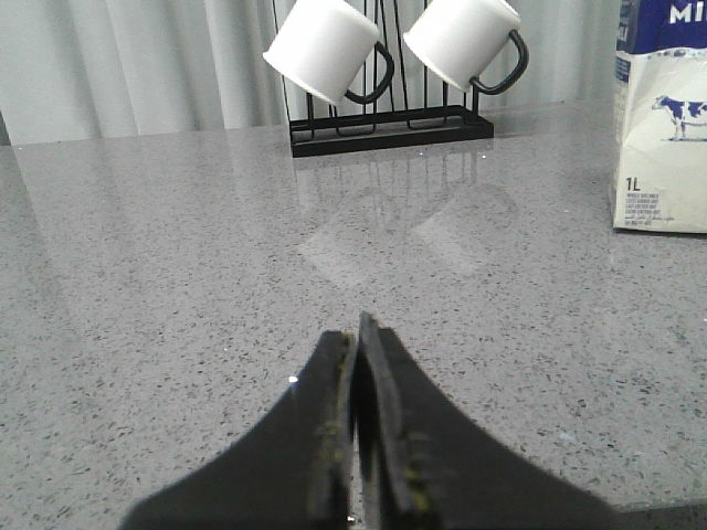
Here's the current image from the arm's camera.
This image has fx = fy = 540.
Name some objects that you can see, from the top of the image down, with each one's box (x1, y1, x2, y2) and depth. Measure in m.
white mug: [403, 0, 528, 94]; 0.530 m
white mug: [263, 0, 393, 106]; 0.509 m
milk carton: [612, 0, 707, 232]; 0.330 m
black metal mug rack: [284, 0, 494, 158]; 0.702 m

